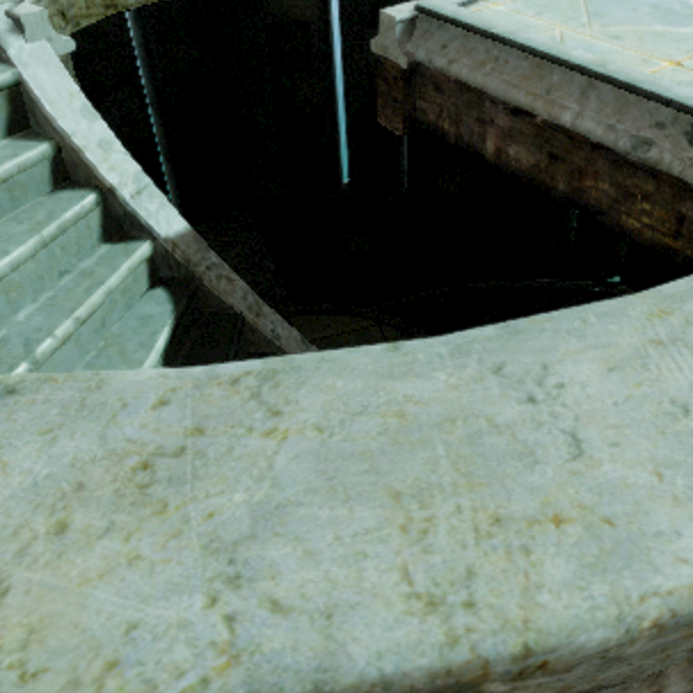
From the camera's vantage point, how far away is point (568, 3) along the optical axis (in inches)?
166

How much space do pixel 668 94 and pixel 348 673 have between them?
2698mm

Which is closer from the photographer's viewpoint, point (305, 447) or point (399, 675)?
point (399, 675)

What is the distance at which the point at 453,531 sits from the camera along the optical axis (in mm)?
1349

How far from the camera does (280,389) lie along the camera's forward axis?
1666mm

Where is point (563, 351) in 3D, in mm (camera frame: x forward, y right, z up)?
(1705, 525, -11)

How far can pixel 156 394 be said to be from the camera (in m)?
1.68

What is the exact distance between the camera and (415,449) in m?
1.51

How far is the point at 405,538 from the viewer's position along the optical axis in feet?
4.42

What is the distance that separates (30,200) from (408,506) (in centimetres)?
345

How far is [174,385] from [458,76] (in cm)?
272

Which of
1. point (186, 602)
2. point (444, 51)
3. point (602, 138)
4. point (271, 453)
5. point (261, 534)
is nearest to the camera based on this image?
point (186, 602)

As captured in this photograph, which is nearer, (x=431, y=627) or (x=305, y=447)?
(x=431, y=627)

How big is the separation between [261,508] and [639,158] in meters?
2.41

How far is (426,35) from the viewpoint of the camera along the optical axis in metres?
3.97

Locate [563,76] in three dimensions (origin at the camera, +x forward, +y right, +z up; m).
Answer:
(3.31, 1.02, 1.26)

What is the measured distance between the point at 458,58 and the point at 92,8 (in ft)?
12.0

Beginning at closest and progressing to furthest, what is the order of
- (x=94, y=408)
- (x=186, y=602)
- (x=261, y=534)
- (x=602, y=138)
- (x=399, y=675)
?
(x=399, y=675)
(x=186, y=602)
(x=261, y=534)
(x=94, y=408)
(x=602, y=138)

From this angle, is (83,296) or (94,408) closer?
(94,408)

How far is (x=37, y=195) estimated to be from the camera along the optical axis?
13.7 ft

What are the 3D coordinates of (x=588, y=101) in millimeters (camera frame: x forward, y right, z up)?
(3225, 1114, 1114)

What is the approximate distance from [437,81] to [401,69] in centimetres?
22

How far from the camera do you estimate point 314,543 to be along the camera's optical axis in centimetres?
135
